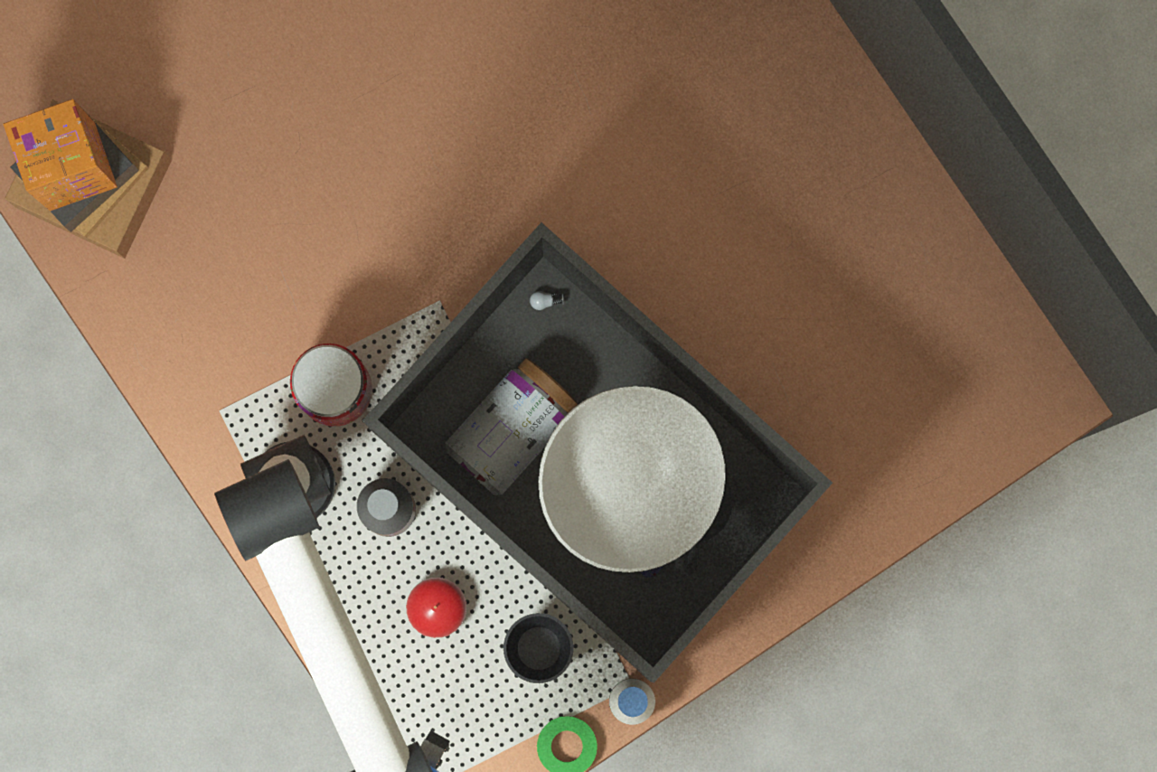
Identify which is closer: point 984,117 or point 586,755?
point 984,117

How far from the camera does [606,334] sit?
451.9 centimetres

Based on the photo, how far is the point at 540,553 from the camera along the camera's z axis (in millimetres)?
4505

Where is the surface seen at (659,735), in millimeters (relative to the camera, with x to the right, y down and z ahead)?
(96, 413, 5241)

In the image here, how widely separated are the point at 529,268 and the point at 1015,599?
1.024 metres

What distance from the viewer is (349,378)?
4.372 meters

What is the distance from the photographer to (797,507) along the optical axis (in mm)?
4292

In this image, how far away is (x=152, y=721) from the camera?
17.192 ft

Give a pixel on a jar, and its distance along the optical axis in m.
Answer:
(331, 384), 4.371 m

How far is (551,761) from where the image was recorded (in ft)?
14.687

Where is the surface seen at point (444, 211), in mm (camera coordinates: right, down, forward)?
(-137, -178, 4531)

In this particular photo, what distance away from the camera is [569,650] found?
4414 millimetres

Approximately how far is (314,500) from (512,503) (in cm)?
24.0

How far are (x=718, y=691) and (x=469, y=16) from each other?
3.467ft

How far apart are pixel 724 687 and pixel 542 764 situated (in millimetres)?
796

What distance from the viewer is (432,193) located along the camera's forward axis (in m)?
4.532

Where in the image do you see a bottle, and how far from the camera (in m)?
[632,701], 4.405 m

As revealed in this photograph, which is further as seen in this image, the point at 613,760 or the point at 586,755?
the point at 613,760
